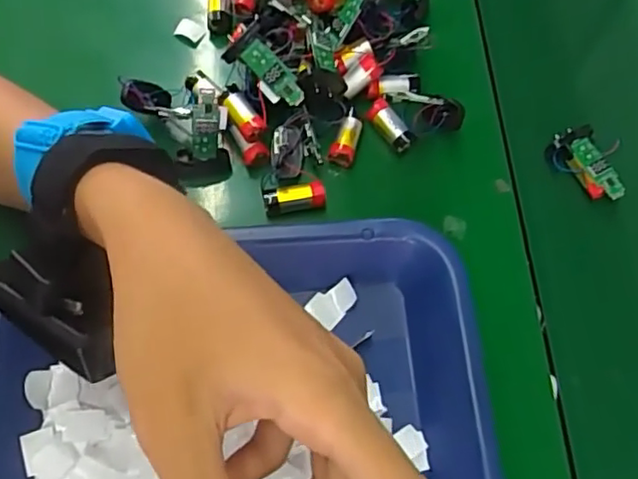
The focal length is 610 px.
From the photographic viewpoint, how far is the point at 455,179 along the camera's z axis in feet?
1.302

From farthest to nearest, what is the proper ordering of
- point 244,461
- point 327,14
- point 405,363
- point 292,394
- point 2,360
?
1. point 327,14
2. point 405,363
3. point 2,360
4. point 244,461
5. point 292,394

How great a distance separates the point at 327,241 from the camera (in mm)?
341

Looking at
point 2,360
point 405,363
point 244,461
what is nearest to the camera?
point 244,461

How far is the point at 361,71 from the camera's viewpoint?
385mm

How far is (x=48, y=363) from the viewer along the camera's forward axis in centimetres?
31.8

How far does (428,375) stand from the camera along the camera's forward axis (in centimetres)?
35.3

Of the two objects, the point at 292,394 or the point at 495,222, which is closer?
the point at 292,394

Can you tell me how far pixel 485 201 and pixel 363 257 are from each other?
0.101 metres

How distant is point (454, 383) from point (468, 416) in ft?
0.067

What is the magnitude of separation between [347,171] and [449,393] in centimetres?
15.3

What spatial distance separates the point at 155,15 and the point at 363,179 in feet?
0.591

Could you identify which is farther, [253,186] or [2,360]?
[253,186]

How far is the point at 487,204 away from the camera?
1.289 feet

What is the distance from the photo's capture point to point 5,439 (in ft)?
0.971

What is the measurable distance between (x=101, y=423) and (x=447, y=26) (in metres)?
0.337

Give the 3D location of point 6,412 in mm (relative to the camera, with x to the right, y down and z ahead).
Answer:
(-154, 85, 299)

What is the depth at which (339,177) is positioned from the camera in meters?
0.398

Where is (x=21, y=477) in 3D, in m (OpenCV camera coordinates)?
(-0.144, 0.116, 0.295)

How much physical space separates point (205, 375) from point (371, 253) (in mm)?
176

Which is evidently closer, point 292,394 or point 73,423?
point 292,394

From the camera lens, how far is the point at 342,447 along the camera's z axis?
0.177m

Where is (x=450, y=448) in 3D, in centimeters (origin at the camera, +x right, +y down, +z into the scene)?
(7.1, 11.4, 33.0)
